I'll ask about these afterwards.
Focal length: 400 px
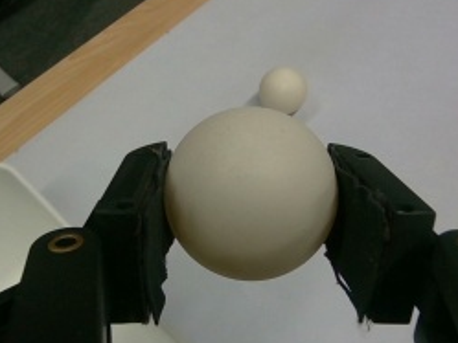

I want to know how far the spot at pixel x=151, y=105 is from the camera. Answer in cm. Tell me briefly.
Close to 37.5 centimetres.
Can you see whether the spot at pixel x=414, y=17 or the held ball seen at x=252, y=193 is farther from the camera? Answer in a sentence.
The spot at pixel x=414, y=17 is more distant.
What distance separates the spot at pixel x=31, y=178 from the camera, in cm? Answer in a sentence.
It's roughly 34.2 centimetres from the lens.
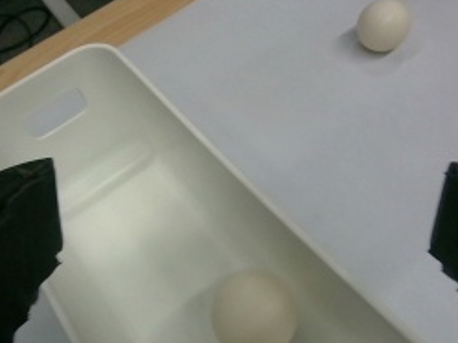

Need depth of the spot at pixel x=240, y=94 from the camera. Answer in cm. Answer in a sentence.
The depth is 32.7 centimetres.
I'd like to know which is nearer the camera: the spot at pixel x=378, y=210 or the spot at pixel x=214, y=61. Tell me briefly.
The spot at pixel x=378, y=210, by the look of it.
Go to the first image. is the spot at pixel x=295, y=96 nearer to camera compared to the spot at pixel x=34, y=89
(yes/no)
Yes.
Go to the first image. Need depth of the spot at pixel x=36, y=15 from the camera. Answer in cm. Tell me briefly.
164.5 centimetres or so.
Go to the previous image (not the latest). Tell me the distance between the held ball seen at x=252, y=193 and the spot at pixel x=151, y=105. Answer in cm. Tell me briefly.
Approximately 31.3 centimetres.
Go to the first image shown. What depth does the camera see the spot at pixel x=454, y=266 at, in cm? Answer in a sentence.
The spot at pixel x=454, y=266 sits about 6.5 centimetres away.
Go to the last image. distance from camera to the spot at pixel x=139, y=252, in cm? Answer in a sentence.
It's about 26.3 centimetres away.
